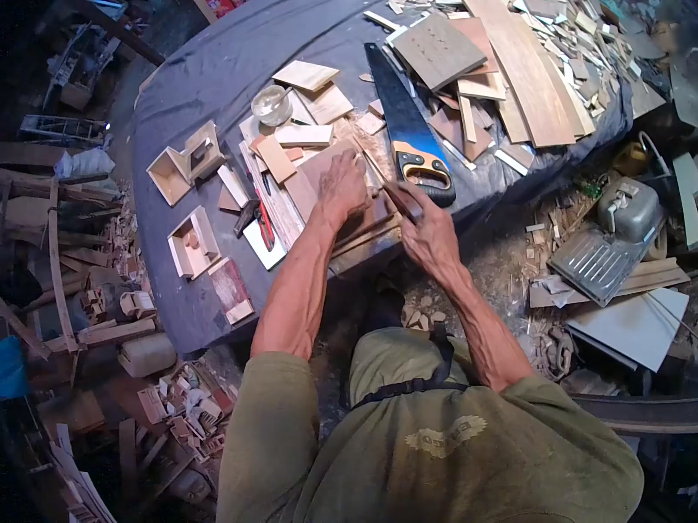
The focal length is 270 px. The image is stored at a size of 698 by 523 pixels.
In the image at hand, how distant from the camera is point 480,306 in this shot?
1.042 ft

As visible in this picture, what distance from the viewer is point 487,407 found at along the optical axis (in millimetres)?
236

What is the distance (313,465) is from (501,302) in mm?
1296

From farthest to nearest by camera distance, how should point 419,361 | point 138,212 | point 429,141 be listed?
point 138,212 → point 429,141 → point 419,361

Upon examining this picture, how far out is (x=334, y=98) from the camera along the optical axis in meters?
0.526

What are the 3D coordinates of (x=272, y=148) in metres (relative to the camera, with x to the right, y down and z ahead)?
(-0.168, -0.241, 0.523)

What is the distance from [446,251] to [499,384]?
20.4 cm

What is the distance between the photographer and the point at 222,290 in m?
0.573

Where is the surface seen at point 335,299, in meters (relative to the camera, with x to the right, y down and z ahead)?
(-0.070, 0.196, 1.386)

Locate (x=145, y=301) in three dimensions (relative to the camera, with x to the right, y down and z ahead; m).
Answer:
(-1.628, 0.312, 1.658)

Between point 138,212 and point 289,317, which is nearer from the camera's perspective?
point 289,317

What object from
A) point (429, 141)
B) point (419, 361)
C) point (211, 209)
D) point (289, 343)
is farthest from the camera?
point (211, 209)

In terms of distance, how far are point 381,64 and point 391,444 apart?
0.766m

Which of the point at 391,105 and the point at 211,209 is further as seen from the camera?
the point at 211,209

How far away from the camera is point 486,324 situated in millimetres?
313

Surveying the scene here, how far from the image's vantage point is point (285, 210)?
1.768 ft

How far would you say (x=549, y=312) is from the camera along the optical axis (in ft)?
3.651

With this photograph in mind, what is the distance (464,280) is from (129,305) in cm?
211.1

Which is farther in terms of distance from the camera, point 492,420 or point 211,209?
point 211,209

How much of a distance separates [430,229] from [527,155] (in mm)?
393

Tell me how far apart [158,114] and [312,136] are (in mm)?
728

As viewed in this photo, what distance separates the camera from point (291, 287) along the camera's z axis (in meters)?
0.304

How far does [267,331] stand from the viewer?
270mm
